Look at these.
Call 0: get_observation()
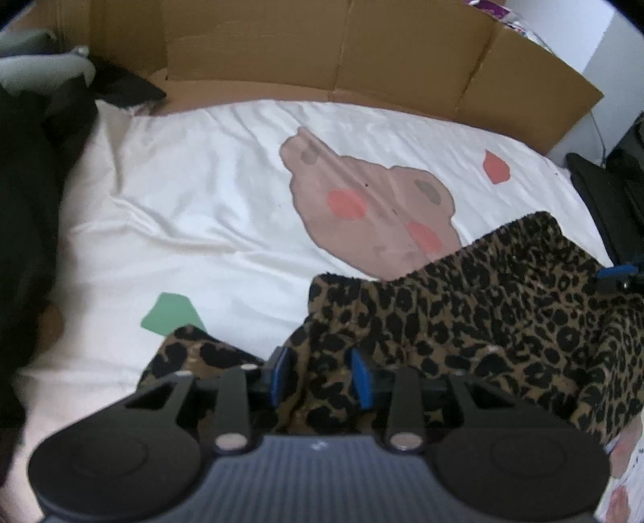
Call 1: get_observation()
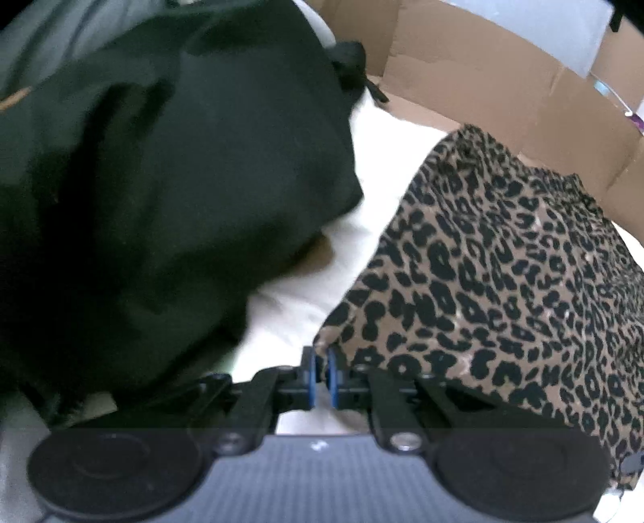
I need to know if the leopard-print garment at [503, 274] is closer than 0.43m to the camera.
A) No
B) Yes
B)
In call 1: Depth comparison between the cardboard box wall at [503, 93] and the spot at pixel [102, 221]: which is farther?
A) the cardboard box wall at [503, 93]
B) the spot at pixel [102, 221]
A)
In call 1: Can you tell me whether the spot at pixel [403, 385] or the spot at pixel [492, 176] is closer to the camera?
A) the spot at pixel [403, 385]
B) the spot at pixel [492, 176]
A)
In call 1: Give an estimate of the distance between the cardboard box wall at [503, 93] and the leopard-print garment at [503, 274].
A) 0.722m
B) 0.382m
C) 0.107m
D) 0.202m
B)
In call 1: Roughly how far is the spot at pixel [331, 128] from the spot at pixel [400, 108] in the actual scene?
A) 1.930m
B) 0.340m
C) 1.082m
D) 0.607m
B)
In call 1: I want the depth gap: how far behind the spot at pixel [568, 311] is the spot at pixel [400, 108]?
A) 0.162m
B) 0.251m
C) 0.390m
B)
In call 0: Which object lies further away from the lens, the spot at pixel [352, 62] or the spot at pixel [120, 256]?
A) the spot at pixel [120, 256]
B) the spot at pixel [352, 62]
B)
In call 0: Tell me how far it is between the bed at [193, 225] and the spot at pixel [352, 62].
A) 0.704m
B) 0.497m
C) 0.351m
C)
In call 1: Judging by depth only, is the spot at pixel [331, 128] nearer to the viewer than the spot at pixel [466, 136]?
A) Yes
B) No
A)
